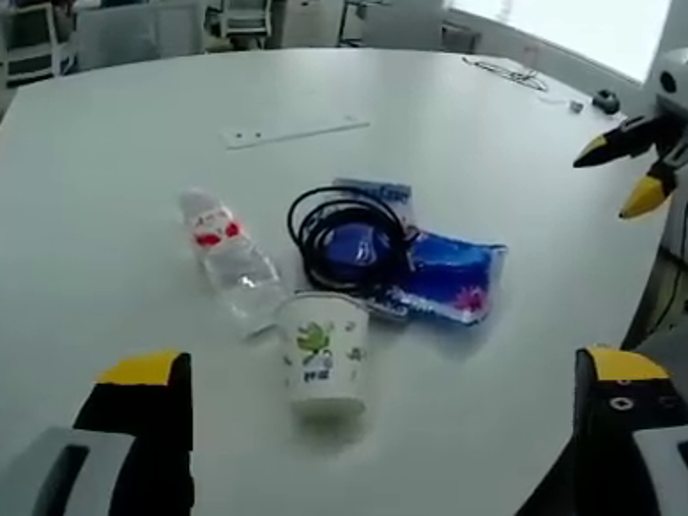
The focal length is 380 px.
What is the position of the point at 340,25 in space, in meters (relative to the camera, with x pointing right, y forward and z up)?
(-0.078, 2.989, 2.146)

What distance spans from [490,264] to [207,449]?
285 mm

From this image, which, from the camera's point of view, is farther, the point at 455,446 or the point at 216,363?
the point at 216,363

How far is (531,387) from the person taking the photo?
300mm

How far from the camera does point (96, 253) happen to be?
1.119 feet

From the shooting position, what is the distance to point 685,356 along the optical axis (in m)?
0.233

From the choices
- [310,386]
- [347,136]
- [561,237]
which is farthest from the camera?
[347,136]

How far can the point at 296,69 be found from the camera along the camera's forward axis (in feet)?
2.974

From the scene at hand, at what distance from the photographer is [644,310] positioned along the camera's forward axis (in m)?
1.442

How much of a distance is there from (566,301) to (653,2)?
236.4 cm

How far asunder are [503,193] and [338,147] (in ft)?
0.924

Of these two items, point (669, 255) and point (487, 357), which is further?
point (669, 255)

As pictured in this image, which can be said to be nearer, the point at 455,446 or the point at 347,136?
the point at 455,446

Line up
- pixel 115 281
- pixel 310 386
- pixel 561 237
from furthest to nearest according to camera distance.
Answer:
pixel 561 237 → pixel 115 281 → pixel 310 386

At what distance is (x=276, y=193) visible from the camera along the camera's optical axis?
1.545ft

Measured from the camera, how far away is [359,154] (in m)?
0.585

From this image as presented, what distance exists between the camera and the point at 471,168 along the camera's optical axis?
60.8 cm

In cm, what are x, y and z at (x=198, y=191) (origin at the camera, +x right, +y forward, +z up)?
(-15.9, 38.0, 6.7)

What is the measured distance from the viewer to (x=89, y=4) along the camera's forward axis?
201.2cm

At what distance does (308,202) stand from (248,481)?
1.100 feet

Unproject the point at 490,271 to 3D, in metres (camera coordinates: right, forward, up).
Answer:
(0.134, 0.326, -0.015)

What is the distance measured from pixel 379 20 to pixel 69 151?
5.341 feet

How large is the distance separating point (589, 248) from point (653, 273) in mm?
1893
